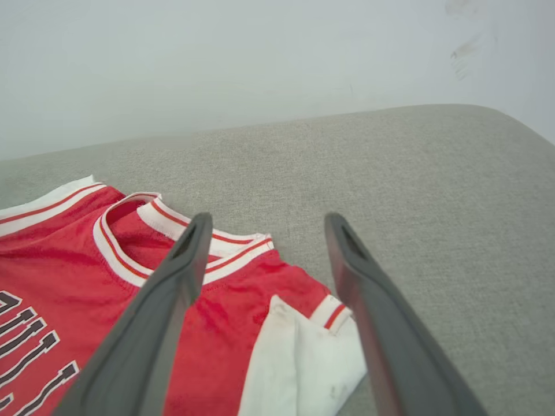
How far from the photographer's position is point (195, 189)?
0.975 feet

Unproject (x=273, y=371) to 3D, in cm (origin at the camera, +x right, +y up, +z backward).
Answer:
(-0.3, -9.2, -15.8)

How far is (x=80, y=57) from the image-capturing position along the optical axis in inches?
19.56

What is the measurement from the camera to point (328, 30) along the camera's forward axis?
48.6cm

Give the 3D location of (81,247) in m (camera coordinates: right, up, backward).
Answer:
(-0.162, -0.033, -0.223)

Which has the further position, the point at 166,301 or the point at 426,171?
the point at 426,171

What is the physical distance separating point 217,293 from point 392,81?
0.529 meters

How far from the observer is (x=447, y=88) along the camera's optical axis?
1.820ft

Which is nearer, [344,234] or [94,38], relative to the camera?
[344,234]

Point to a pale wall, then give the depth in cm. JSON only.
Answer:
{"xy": [184, 69], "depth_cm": 51.7}

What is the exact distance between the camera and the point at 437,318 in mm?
183

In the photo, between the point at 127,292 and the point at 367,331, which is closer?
the point at 367,331

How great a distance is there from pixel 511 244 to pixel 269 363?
0.202 meters

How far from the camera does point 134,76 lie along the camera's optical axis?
0.522 meters

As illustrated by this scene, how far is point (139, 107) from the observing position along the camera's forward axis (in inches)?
22.16

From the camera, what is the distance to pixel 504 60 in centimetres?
52.3

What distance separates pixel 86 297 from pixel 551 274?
338 millimetres

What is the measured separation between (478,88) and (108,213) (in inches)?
26.54
